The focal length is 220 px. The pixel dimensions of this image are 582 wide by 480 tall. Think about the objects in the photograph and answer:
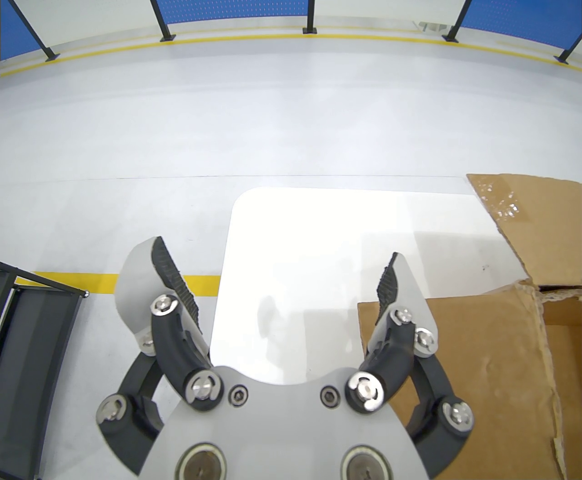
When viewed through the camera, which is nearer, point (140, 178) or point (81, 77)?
point (140, 178)

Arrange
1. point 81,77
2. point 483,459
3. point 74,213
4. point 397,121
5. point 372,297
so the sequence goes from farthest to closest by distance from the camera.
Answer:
point 81,77, point 397,121, point 74,213, point 372,297, point 483,459

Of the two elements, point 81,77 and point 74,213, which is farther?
point 81,77

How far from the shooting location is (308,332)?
0.276 meters

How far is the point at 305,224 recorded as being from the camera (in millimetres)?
343

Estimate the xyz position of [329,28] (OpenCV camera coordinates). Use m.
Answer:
(0.464, -2.138, 2.035)

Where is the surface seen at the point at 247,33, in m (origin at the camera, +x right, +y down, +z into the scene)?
(-0.347, -2.061, 2.019)

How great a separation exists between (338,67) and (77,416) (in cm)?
265.3

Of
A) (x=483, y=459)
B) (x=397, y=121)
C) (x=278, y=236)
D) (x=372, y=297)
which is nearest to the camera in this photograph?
(x=483, y=459)

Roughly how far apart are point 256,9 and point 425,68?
1597 mm

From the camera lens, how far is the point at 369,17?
194.5cm

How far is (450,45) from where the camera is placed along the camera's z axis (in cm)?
193.8

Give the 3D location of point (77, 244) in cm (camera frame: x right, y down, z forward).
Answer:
(-106.9, 0.3, 108.6)

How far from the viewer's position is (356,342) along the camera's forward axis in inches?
10.64

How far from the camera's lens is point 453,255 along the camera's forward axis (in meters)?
0.319

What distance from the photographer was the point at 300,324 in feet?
0.919

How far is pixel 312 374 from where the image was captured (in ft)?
0.839

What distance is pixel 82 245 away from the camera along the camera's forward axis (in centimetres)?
108.4

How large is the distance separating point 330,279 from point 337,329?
6.7cm

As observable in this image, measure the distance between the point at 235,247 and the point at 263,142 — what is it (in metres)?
1.234

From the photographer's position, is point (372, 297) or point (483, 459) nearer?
point (483, 459)

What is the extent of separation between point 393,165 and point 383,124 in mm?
367

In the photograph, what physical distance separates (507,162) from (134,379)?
6.581 feet
